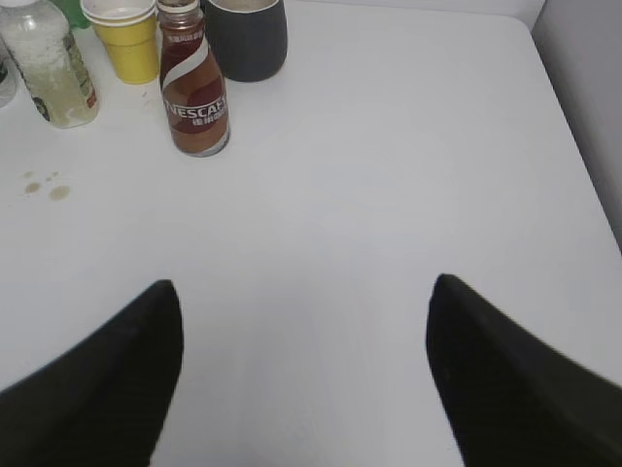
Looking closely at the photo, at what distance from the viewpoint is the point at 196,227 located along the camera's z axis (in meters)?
0.409

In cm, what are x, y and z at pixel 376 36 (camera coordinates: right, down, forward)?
(7.8, -22.2, 59.3)

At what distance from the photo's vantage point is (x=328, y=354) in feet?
1.149

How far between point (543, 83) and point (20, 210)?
0.555 m

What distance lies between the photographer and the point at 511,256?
41.0 centimetres

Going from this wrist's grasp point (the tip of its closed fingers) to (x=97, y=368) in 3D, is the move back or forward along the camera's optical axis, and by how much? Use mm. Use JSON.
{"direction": "back", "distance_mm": 41}

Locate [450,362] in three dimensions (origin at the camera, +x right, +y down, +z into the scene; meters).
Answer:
(0.030, 0.032, 0.106)

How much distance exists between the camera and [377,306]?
0.375m

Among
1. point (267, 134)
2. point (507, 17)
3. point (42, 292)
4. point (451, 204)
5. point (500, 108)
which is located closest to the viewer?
point (42, 292)

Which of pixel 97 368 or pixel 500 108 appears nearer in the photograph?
pixel 97 368

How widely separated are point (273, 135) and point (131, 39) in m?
0.166

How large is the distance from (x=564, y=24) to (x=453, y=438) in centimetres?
50.4

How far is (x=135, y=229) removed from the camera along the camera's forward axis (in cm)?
40.4

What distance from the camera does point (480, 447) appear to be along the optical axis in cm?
9.3

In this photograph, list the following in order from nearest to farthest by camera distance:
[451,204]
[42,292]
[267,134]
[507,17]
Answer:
[42,292] → [451,204] → [267,134] → [507,17]

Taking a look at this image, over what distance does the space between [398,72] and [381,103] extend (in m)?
0.061

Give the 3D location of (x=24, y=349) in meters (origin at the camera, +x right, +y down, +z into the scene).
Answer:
(-0.204, 0.095, 0.340)

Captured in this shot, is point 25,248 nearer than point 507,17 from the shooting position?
Yes

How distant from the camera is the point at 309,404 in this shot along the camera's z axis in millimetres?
329

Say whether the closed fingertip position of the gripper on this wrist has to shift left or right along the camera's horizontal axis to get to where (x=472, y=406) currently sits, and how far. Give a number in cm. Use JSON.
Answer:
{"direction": "right", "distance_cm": 3.3}

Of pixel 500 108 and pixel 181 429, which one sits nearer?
pixel 181 429

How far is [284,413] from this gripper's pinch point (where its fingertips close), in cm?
23.2

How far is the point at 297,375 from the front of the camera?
0.341m

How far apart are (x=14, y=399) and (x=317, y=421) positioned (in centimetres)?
28.0

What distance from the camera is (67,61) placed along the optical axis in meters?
0.423

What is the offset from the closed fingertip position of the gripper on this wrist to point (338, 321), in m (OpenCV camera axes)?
(0.021, 0.056, 0.245)

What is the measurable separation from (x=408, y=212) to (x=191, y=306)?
204 mm
